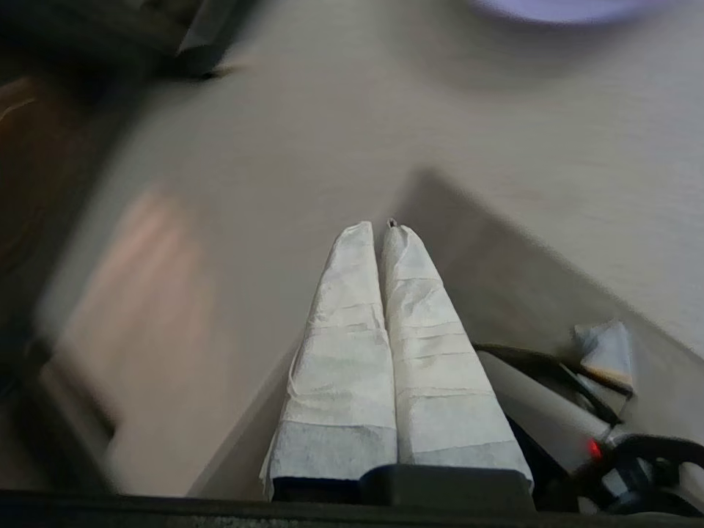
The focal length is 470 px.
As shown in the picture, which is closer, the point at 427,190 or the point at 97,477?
the point at 427,190

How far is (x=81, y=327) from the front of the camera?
1.648ft

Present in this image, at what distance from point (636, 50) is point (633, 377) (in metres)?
0.208

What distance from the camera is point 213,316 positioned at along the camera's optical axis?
0.433 meters

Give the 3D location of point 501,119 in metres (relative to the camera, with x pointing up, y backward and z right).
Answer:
(0.100, -0.331, 0.102)

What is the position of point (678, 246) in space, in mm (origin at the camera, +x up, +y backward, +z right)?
(11, -300, 202)

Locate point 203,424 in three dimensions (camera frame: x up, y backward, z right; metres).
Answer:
(-0.155, -0.448, -0.143)

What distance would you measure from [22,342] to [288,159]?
0.385m

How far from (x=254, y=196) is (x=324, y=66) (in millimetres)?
121

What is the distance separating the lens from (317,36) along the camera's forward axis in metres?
0.374

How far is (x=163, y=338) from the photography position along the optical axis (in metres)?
0.459

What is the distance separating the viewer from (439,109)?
1.130ft

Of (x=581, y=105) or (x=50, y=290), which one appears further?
(x=50, y=290)

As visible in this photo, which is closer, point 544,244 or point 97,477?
point 544,244

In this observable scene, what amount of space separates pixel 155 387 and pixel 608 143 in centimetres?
44.4

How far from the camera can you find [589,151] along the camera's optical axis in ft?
1.031

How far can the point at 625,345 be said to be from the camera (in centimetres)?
31.8

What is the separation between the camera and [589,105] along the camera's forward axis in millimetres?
313

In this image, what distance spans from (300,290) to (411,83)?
18.3cm

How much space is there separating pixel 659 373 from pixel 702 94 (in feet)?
0.570

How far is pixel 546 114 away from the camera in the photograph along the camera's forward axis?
322 mm
